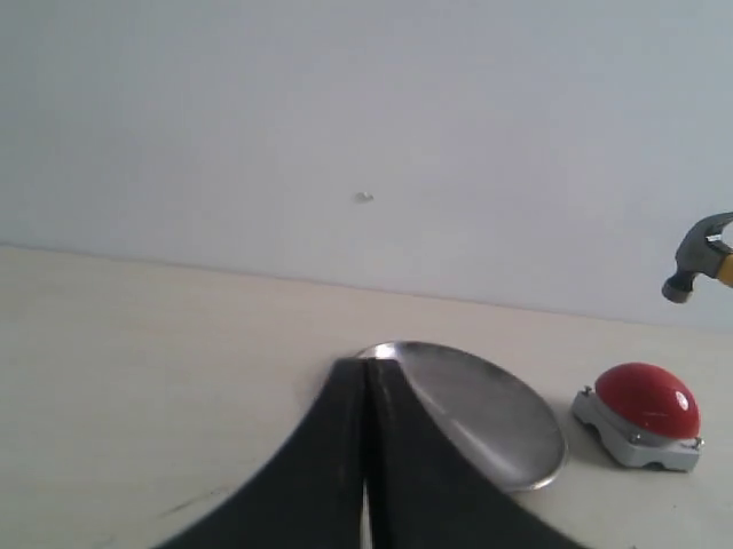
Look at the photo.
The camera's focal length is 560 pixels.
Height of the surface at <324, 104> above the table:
218 mm.
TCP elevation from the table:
223 mm.
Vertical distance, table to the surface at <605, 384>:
44 mm.
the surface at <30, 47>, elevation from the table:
214 mm.
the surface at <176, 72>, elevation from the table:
218 mm.
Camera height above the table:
293 mm.
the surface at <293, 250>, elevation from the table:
39 mm.
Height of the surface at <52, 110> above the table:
157 mm.
